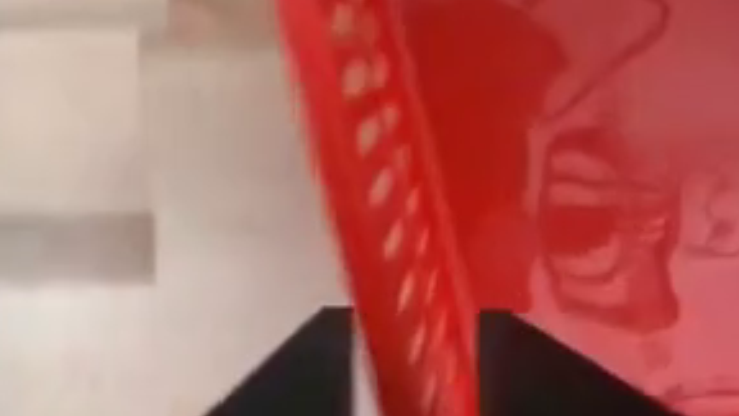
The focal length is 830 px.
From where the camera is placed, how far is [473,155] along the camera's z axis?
0.141 m

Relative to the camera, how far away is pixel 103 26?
144mm

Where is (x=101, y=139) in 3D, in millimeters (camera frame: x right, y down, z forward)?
(-48, -12, 148)

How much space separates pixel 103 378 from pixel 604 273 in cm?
9.4

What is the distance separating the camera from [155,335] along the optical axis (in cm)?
15.4

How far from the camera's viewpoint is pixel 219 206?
150 mm

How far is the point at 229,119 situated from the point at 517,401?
82 millimetres

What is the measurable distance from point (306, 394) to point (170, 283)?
0.080 m

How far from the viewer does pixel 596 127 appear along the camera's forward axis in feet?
0.463

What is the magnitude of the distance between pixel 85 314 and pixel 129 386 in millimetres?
16

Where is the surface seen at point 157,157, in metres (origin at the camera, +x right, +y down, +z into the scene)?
(-0.038, -0.009, 0.148)

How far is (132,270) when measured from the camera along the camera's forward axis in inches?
5.97

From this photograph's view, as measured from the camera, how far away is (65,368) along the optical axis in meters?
0.154

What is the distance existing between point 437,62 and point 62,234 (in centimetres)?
7.4

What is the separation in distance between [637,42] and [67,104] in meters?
0.099

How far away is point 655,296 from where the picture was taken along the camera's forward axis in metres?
0.147

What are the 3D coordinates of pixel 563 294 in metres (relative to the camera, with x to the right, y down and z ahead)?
(0.034, 0.015, 0.146)

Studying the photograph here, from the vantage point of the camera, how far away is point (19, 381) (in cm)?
15.5
